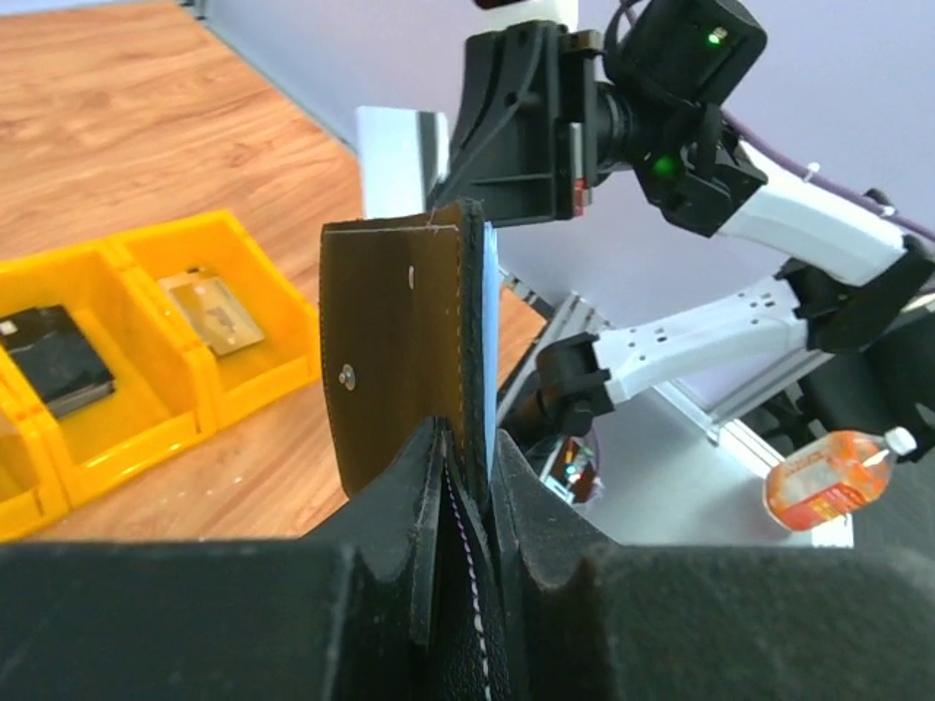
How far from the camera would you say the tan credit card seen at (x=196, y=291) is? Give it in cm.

60.9 centimeters

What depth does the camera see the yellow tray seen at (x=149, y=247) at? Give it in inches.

21.7 inches

